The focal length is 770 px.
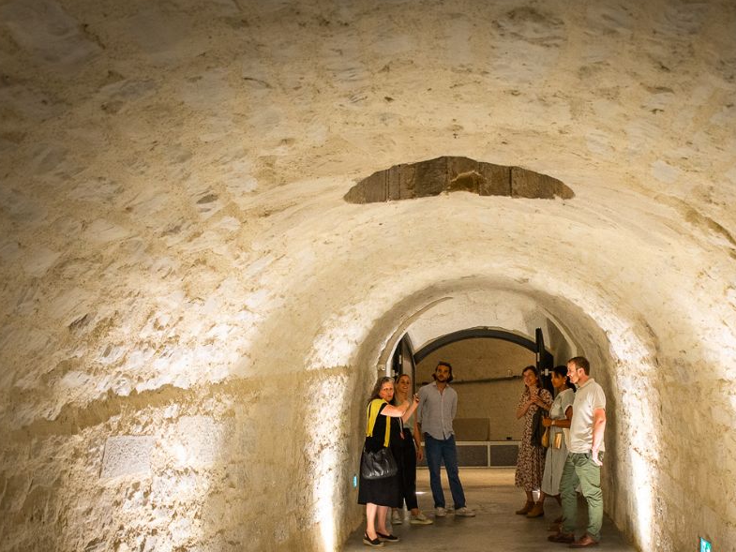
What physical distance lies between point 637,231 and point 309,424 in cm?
320

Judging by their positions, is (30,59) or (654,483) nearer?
(30,59)

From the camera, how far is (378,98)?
2.43 meters

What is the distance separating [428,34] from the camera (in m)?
1.97

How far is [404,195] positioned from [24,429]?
1.84 meters

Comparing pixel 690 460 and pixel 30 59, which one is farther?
pixel 690 460

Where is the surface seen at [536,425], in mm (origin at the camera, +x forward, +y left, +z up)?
(8177, -1841, -1637)

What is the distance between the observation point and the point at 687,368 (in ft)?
15.0

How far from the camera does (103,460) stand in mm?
2968

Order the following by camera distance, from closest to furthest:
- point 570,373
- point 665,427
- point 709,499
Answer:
point 709,499
point 665,427
point 570,373

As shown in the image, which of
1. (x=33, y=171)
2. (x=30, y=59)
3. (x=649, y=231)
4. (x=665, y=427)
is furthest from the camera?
(x=665, y=427)

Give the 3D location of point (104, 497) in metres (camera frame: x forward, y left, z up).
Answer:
(2.96, 0.95, -0.82)

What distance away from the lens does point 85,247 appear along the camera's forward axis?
2488mm

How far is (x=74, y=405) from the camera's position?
9.14 feet

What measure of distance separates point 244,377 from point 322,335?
4.97ft

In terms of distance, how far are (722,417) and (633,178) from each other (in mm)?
1897

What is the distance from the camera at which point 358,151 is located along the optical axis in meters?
2.95

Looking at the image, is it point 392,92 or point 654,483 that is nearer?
point 392,92

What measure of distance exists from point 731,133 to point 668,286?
2111 millimetres

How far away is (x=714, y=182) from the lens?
2.51 m

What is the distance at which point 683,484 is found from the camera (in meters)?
4.93

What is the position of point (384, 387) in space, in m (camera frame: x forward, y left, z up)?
(6.67, -0.16, -0.97)

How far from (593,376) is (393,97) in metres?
6.46
